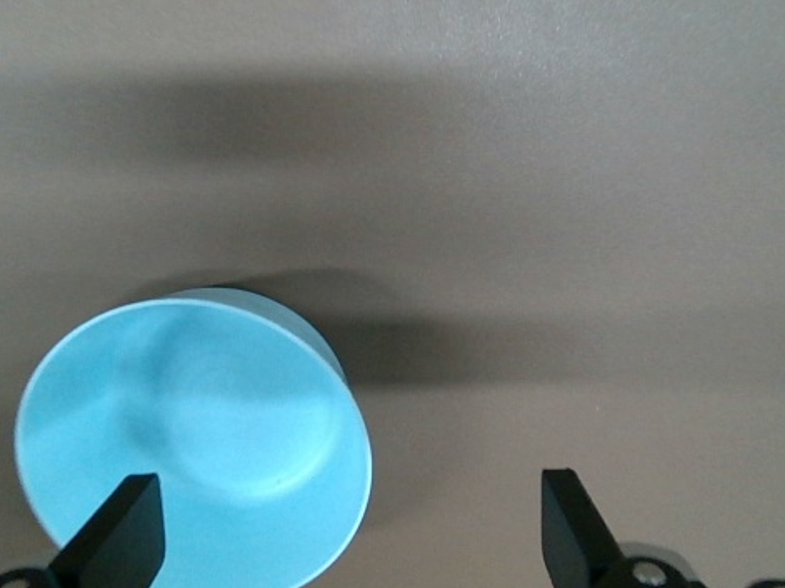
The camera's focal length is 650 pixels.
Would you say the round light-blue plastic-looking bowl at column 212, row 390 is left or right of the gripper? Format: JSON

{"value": "left"}

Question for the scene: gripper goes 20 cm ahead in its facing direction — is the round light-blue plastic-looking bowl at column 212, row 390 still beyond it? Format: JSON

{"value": false}

